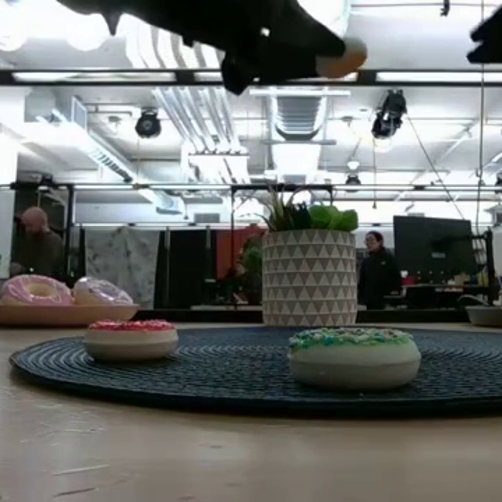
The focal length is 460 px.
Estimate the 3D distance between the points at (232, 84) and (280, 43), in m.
0.119
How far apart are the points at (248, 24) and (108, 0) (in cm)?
12.6
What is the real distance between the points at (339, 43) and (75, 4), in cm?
24.6
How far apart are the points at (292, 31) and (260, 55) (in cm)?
6.6
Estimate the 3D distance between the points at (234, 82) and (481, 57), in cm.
25.0
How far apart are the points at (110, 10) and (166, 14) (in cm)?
4.6
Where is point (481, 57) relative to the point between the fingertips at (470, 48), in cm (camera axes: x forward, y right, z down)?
0.9, 1.4, 0.6
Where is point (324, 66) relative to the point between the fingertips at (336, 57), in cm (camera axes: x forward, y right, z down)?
1.7, -1.1, 0.1
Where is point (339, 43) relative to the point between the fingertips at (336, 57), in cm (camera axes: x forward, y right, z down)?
-2.4, 0.0, -0.3
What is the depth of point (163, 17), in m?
0.402
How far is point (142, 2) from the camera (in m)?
0.393
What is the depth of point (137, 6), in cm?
39.7
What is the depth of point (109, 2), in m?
0.385
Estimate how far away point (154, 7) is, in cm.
39.5
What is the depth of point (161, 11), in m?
0.398
